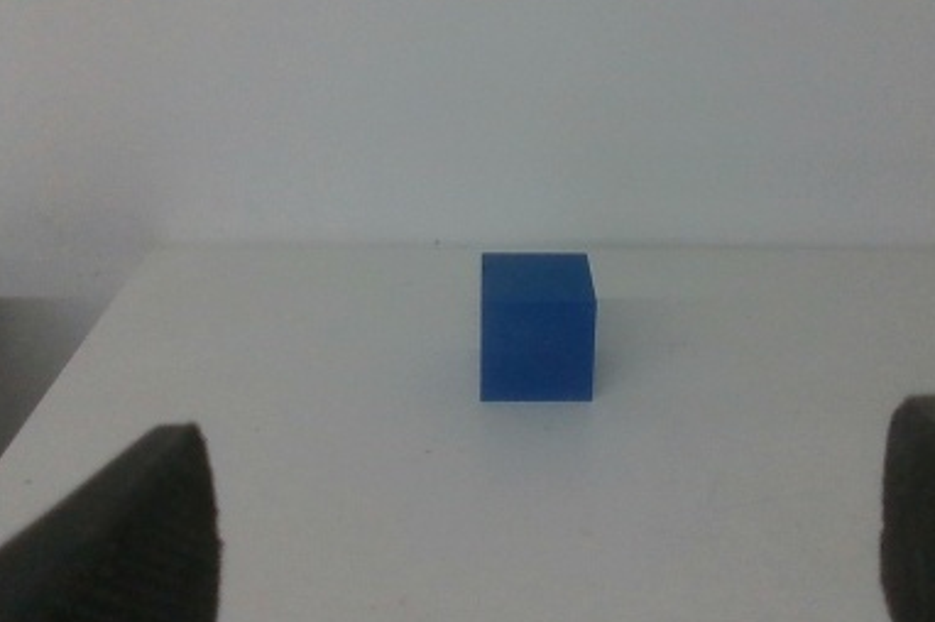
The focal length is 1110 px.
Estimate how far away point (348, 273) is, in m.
0.628
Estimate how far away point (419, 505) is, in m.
0.430
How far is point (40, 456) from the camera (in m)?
0.463
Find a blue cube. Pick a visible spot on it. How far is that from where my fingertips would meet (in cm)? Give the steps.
Where the fingertips would meet: at (570, 480), depth ≈ 11.9 cm
Blue cube: at (537, 285), depth ≈ 49.0 cm
Ahead = object depth - fingertip depth = 49.0 - 11.9 = 37.1 cm
Right of the fingertips ≈ -0.3 cm
Down from the fingertips ≈ 0.3 cm
Distance = sqrt(ahead^2 + right^2 + down^2) = sqrt(37.1^2 + (-0.3)^2 + 0.3^2) = 37.1 cm
